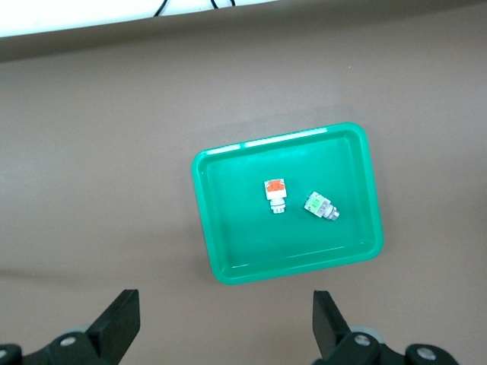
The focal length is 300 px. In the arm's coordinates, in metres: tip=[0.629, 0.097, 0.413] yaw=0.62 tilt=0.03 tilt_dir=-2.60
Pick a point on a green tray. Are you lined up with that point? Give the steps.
Green tray: pixel (229, 255)
Spot straight below the gripper: (247, 199)
Offset right in the picture ~ -0.039 m
Offset up in the picture ~ -0.113 m
Picture right, in the arm's axes = (cos(yaw), sin(yaw)) = (cos(0.62), sin(0.62)) = (0.814, 0.581)
Picture up, in the arm's axes = (-sin(yaw), cos(yaw)) = (-0.581, 0.814)
Move = offset right * picture right + offset up * picture up = -0.039 * (0.814, 0.581) + (-0.113) * (-0.581, 0.814) = (0.034, -0.115) m
Target = tip + move = (0.629, 0.097) + (0.034, -0.115) = (0.663, -0.018) m
Distance to move = sqrt(0.034**2 + (-0.115)**2) = 0.120 m
Lined up (within 0.02 m)? 0.120 >= 0.02, so no
